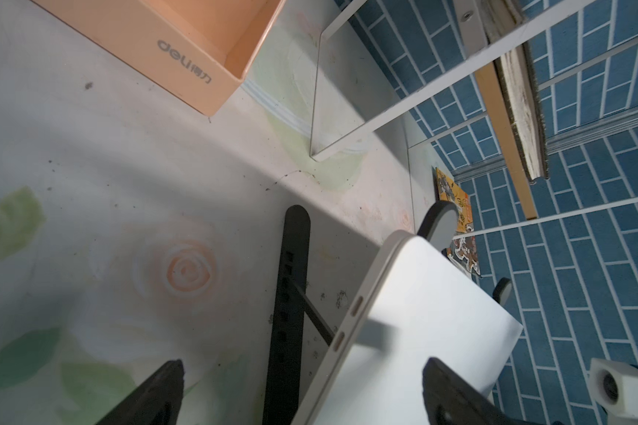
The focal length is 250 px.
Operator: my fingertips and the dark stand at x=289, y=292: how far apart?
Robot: approximately 10.1 centimetres
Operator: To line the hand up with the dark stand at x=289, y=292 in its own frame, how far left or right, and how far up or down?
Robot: left by 1.1 centimetres, then down by 5.0 centimetres
